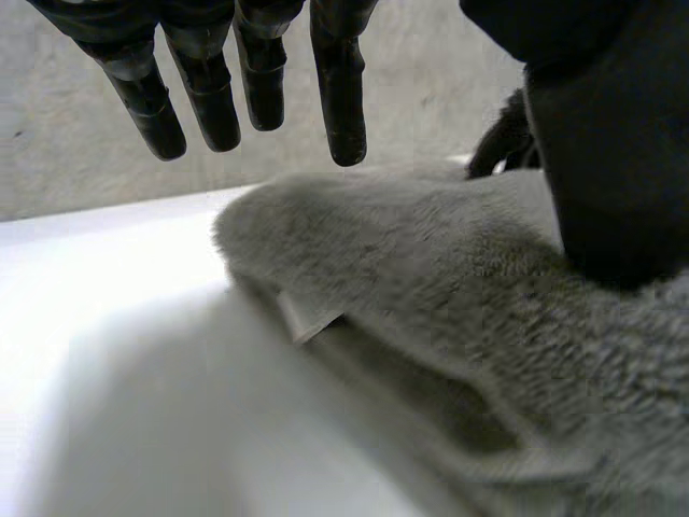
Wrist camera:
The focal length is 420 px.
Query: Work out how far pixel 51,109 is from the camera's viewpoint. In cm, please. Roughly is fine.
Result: 50 cm
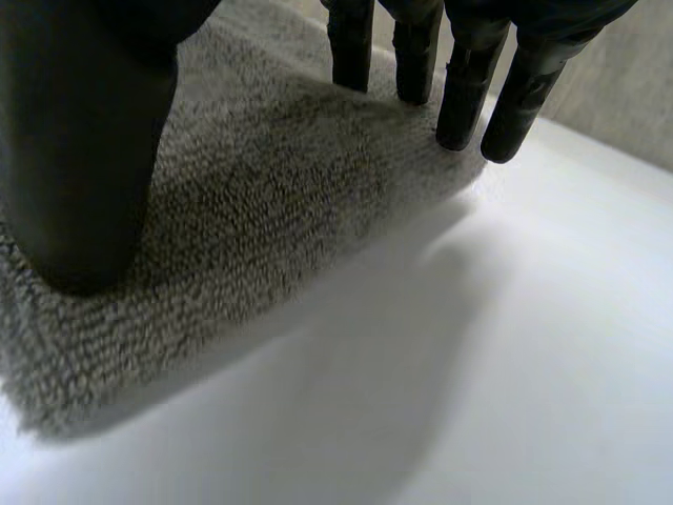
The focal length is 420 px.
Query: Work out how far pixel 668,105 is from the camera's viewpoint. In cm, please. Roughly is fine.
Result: 47 cm
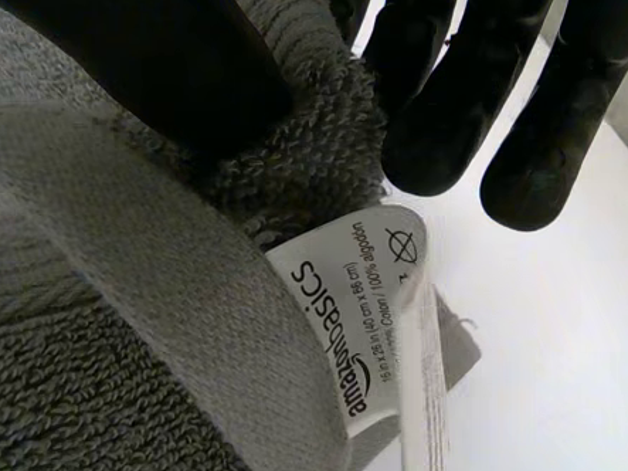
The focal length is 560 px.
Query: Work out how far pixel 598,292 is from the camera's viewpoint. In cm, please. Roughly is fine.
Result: 37 cm
